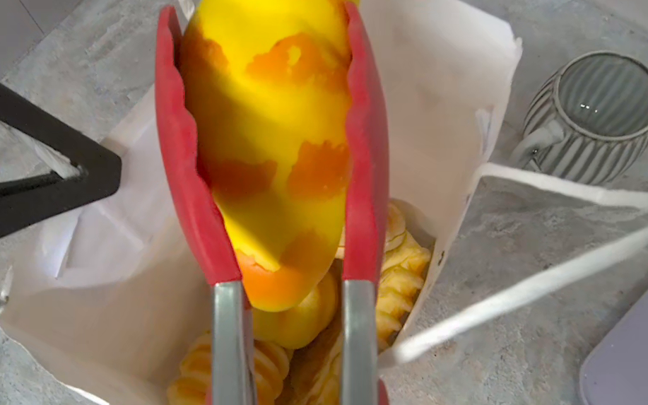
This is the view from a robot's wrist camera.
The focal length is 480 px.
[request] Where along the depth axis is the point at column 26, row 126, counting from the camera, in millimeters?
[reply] Roughly 165 mm from the viewpoint.
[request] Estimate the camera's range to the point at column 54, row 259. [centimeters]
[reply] Its depth is about 18.9 cm.
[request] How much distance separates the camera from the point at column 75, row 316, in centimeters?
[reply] About 20.4 cm.
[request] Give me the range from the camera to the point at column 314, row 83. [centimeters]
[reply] 12.4 cm, roughly.
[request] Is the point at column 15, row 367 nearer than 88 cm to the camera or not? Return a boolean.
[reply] True
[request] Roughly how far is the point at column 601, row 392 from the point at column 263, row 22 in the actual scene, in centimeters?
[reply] About 41.1 cm, straight-line.
